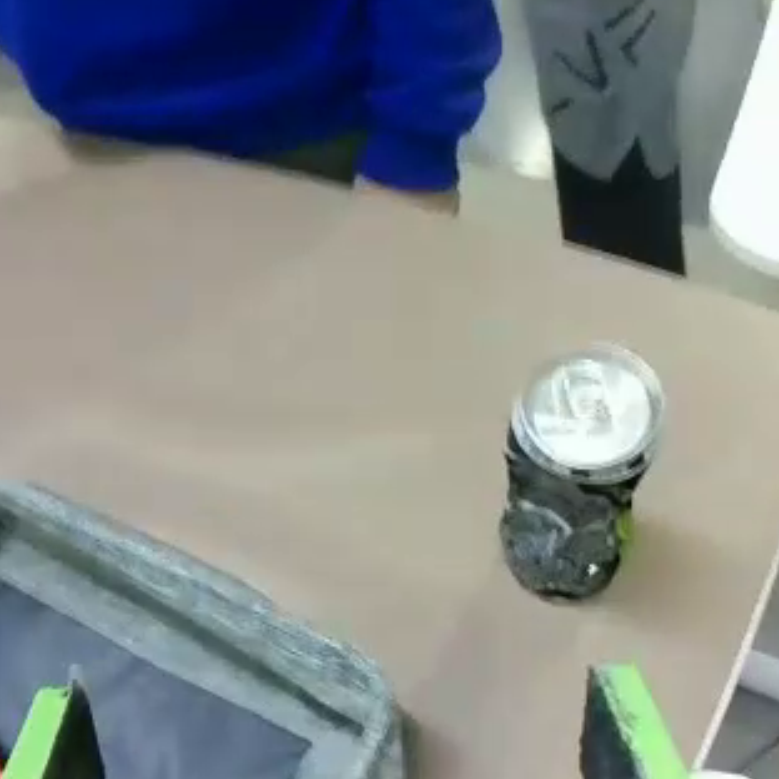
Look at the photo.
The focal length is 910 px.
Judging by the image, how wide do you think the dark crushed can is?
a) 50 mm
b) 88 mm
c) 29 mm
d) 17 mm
a)

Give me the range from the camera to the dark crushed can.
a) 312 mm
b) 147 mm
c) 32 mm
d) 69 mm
a)

